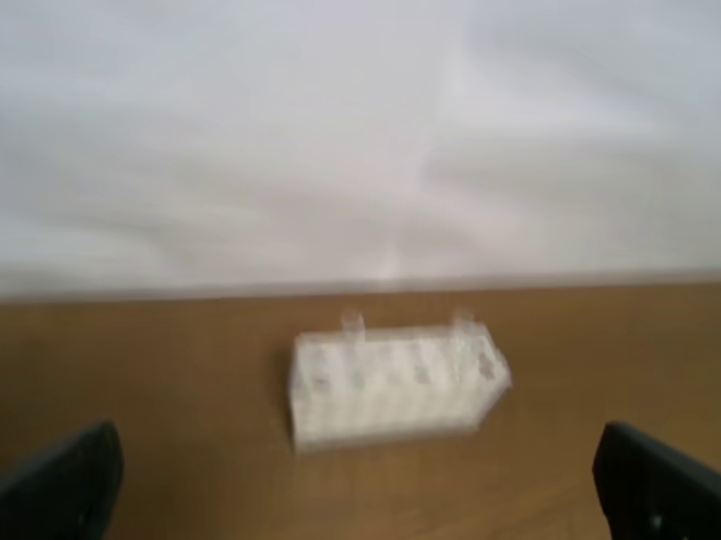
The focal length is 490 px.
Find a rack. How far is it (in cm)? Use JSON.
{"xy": [392, 386], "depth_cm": 38.8}
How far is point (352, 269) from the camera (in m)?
0.56
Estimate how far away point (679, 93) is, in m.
0.47
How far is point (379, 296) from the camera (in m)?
0.57
